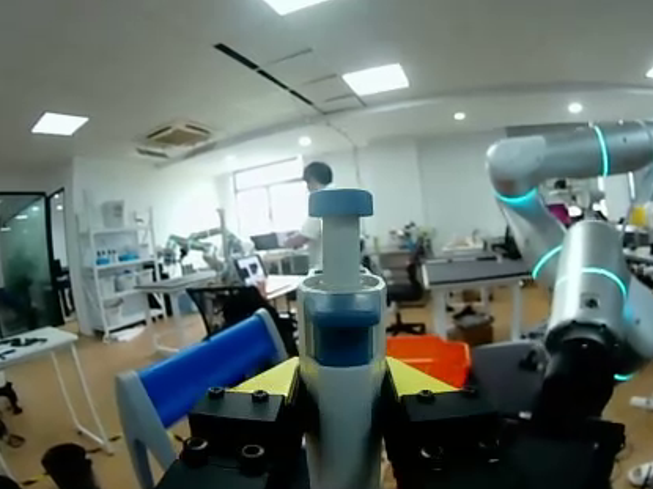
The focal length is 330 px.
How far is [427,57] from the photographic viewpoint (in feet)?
8.808

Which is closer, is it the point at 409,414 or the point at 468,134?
the point at 409,414

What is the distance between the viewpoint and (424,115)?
162.93 inches

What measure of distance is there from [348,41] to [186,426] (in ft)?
10.168

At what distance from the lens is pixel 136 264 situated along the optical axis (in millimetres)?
4398

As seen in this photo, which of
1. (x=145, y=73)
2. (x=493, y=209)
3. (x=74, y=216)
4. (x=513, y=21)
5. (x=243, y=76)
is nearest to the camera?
(x=513, y=21)

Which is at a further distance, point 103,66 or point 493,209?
point 493,209

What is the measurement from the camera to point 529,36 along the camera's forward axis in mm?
2117

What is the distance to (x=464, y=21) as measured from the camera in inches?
79.91

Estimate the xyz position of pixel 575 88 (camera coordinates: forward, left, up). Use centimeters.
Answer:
(294.7, -305.8, 192.0)

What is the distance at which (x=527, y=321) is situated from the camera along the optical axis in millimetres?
2870

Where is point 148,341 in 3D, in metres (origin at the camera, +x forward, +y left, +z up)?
(3.585, 2.194, -1.207)

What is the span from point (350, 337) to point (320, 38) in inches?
108.73

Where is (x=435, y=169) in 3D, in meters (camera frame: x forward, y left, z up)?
(5.194, -1.778, 1.238)

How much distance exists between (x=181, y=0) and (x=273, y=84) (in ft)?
5.142

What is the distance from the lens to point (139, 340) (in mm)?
3638

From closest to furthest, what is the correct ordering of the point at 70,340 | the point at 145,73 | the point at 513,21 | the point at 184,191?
the point at 70,340 → the point at 513,21 → the point at 145,73 → the point at 184,191

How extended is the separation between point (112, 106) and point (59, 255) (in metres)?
3.452

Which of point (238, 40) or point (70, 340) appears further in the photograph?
point (238, 40)

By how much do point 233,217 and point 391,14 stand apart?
5.158 m

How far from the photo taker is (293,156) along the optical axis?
5931mm

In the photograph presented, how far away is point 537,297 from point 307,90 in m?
3.712

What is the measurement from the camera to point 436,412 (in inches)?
2.77
